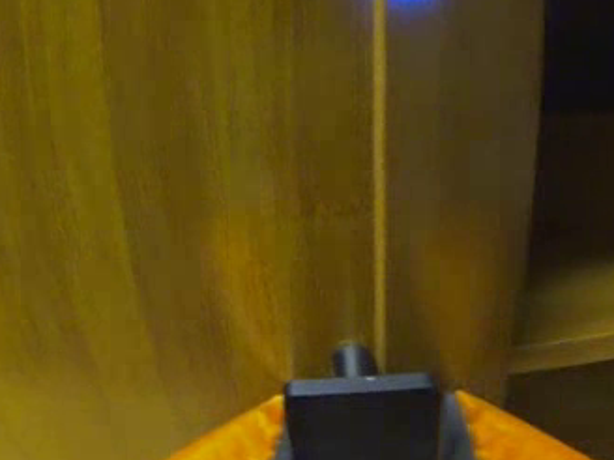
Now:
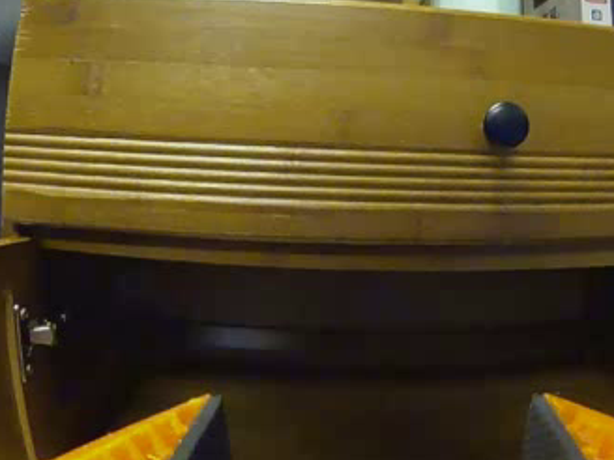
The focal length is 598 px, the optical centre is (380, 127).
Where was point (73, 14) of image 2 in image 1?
out of view
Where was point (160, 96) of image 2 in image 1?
out of view
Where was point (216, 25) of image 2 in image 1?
out of view
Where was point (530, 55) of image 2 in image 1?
out of view
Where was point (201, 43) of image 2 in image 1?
out of view
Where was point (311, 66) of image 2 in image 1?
out of view
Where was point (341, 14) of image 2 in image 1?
out of view
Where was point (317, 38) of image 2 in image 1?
out of view
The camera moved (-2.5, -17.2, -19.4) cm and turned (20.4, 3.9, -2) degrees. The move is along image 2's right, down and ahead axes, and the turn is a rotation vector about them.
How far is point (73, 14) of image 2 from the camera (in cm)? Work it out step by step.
In image 1: out of view, so can't triangulate
Estimated depth ≈ 28.7 cm
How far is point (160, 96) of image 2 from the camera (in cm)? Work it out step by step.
In image 1: out of view, so can't triangulate
Estimated depth ≈ 29.0 cm
